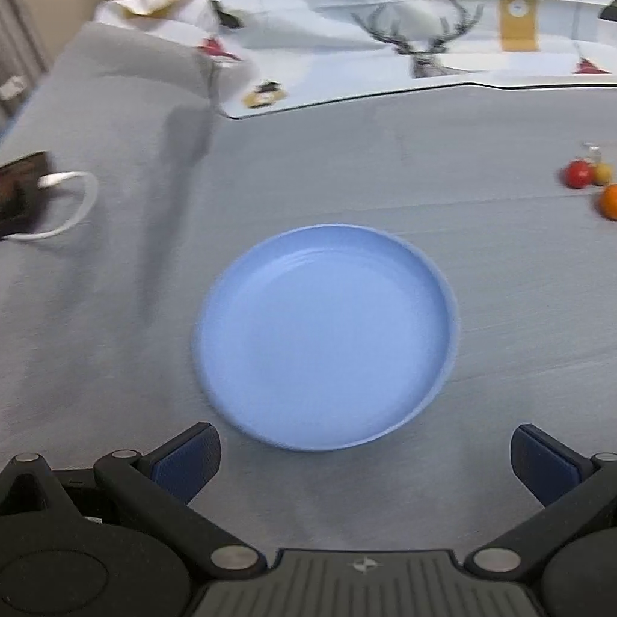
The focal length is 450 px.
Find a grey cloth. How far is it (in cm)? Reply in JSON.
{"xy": [81, 339], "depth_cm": 26.7}
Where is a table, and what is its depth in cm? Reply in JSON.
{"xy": [502, 302], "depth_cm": 36.7}
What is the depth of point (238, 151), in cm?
48.9
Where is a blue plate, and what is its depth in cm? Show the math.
Pixel: (322, 423)
Opposite edges: (193, 356), (456, 319)
Apparent span = √((456 - 193)² + (356 - 319)²) = 266 px
Physical span ≈ 20.1 cm
Depth = focal length · physical span / apparent span = 450 · 20.1 / 266 = 34.0 cm
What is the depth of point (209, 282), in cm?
38.2
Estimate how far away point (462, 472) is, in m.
0.30
